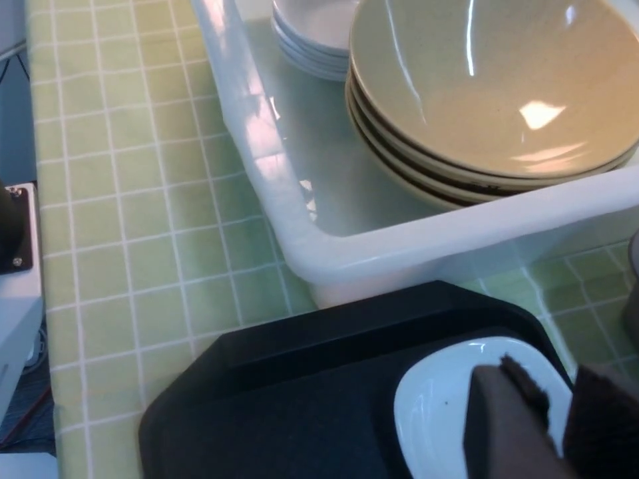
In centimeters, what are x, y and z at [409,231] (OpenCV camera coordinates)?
(5.2, -0.4, 34.6)

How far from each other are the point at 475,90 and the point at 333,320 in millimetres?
231

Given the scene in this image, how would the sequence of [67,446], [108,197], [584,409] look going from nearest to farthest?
1. [584,409]
2. [67,446]
3. [108,197]

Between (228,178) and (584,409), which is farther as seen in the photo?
(228,178)

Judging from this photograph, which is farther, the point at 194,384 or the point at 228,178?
the point at 228,178

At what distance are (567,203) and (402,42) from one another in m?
0.210

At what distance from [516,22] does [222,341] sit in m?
0.351

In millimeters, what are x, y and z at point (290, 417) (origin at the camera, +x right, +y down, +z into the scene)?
(-21, 127, 427)

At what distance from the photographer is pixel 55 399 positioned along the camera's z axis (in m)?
0.431

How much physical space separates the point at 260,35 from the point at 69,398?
39.9cm

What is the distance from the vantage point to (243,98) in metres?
0.402

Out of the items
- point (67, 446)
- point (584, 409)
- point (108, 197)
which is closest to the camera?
point (584, 409)

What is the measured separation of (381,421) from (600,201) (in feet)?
0.679

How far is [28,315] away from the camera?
1.579 feet

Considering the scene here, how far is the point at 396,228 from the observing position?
34.6cm

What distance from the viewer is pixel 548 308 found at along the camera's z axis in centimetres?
47.9

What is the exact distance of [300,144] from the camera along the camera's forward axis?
55.6cm

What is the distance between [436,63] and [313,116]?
0.413 feet

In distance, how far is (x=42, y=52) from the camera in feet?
1.993

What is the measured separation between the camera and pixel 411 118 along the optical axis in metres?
0.484

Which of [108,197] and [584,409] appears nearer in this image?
[584,409]

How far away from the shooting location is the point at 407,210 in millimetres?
521

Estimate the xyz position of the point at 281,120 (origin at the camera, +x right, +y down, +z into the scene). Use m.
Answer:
(-0.035, -0.112, 0.570)
